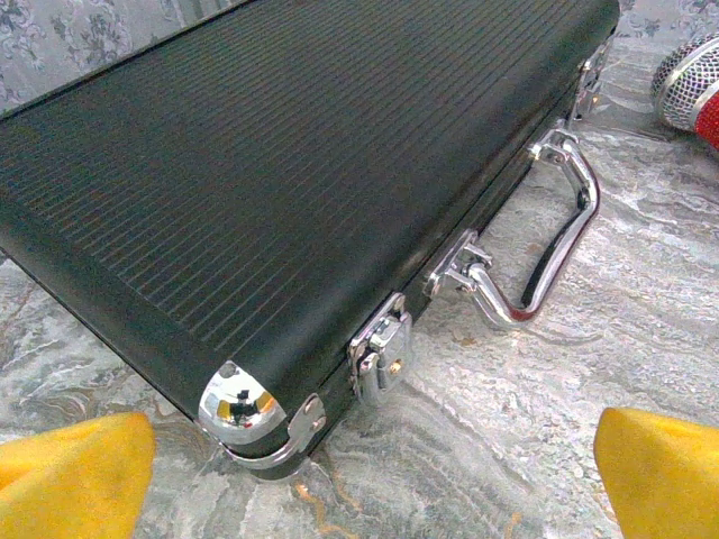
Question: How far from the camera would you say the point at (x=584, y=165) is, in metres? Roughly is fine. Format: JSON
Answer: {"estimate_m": 0.22}

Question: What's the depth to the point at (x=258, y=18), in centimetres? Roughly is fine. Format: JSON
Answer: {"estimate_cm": 25}

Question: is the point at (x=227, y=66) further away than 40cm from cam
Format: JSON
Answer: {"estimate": false}

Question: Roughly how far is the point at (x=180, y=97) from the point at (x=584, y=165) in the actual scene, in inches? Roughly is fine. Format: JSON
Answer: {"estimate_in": 8}

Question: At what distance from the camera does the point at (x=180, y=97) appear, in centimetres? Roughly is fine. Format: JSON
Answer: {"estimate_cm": 20}

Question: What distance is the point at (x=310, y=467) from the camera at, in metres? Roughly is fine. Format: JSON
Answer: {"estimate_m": 0.16}

